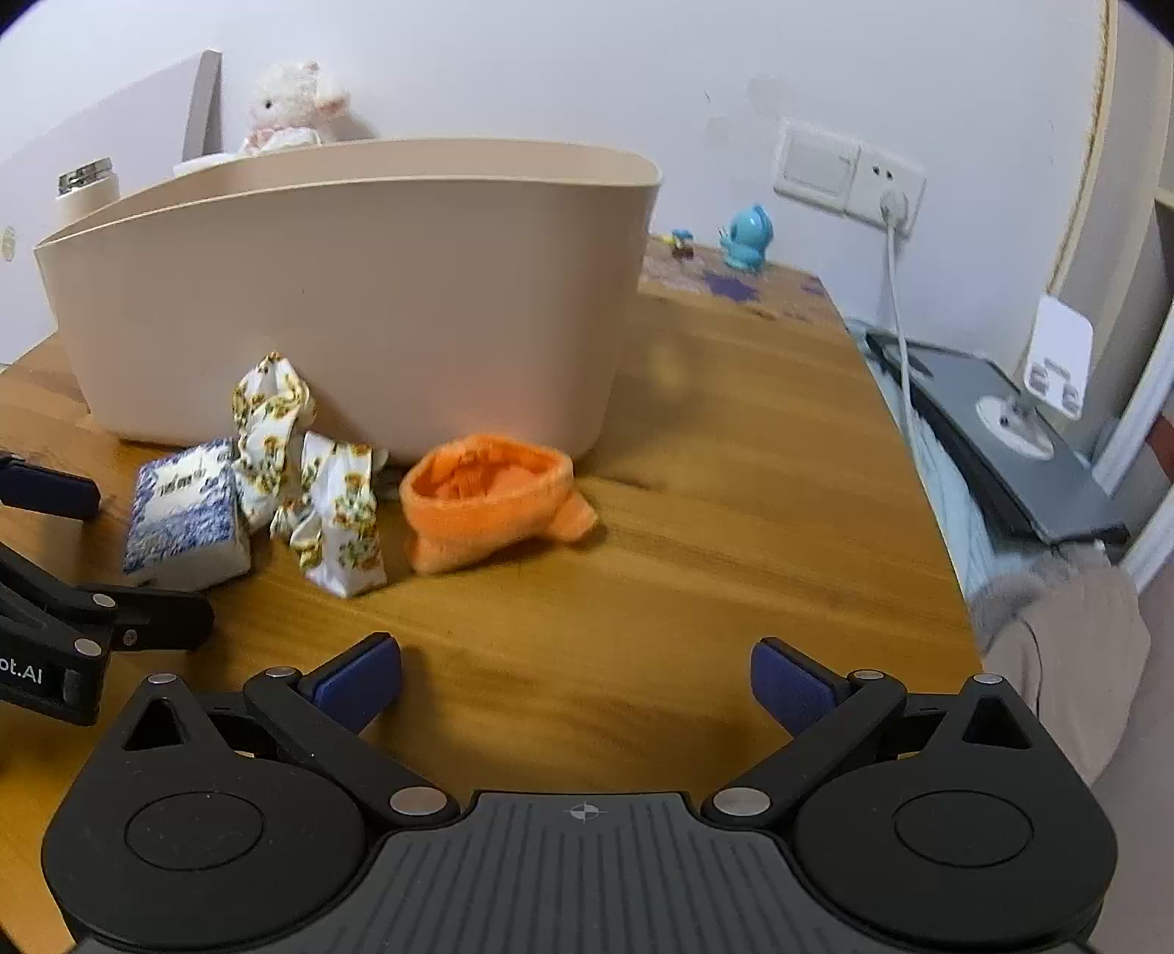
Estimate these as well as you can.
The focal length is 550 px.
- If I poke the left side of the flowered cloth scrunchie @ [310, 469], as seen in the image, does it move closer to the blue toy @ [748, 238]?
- Yes
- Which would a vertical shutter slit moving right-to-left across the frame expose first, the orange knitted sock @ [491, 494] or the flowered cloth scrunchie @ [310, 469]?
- The orange knitted sock
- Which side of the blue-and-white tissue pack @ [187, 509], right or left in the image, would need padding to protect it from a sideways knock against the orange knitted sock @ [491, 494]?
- Right
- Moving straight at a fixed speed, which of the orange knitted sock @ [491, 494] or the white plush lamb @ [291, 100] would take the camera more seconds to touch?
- The white plush lamb
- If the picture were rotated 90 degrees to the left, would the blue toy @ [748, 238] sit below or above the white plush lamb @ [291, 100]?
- Above
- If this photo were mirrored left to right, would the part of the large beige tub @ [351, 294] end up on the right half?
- Yes
